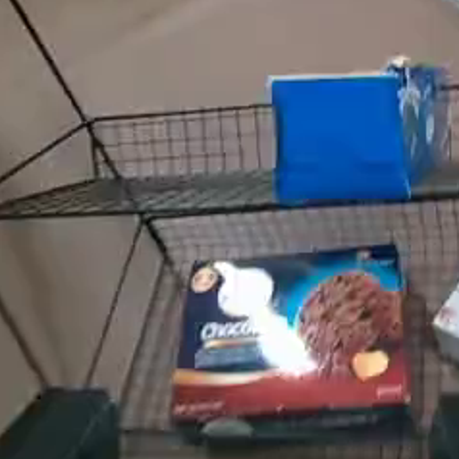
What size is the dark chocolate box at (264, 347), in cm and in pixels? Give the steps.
True size ≈ 15.1 cm
Edge pixels: (178, 355), (401, 335)
Apparent size = √((401 - 178)² + (355 - 335)²) = 224 px
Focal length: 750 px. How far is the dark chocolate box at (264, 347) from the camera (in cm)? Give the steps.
Depth = focal length × true size / apparent size = 750 × 15.1 / 224 = 50.6 cm
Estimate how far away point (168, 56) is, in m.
0.869
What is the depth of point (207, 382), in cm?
48.7
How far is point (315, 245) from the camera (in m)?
0.624
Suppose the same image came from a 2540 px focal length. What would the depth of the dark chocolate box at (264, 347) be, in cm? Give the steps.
Depth = focal length × true size / apparent size = 2540 × 15.1 / 224 = 171.2 cm
